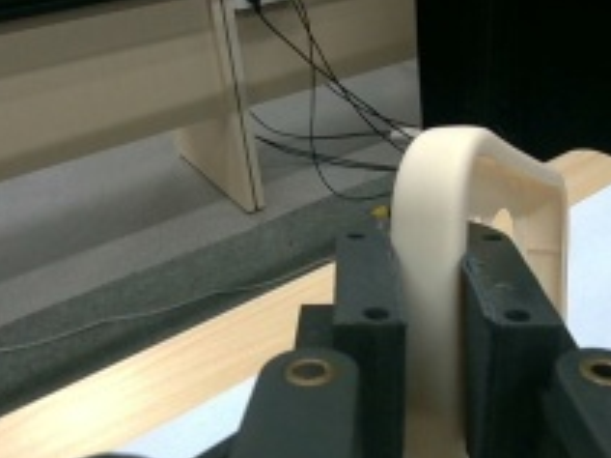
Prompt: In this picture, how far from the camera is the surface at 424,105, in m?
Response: Approx. 1.52 m.

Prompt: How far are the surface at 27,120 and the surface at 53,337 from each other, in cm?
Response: Approx. 52 cm.

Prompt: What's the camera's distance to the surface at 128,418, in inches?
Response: Approx. 17 in.

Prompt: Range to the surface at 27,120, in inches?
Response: Approx. 61 in.

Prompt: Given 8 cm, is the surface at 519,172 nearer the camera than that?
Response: No.

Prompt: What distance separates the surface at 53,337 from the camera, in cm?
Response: Approx. 157 cm.

